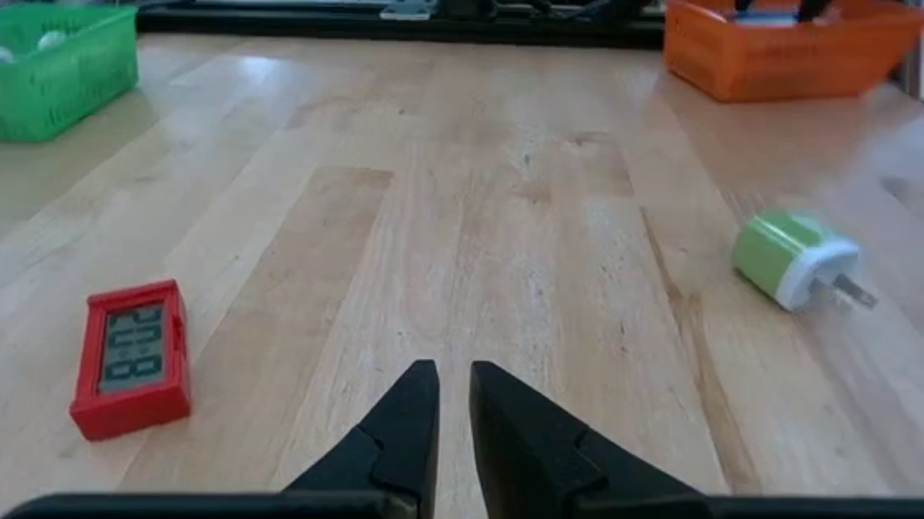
Operator: Scanning the camera image from right to left, does the green charger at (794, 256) show up earlier than the gripper?
Robot: Yes.
Operator: If the camera panned right, would the green charger's distance from the centre of the view grow?
Robot: No.
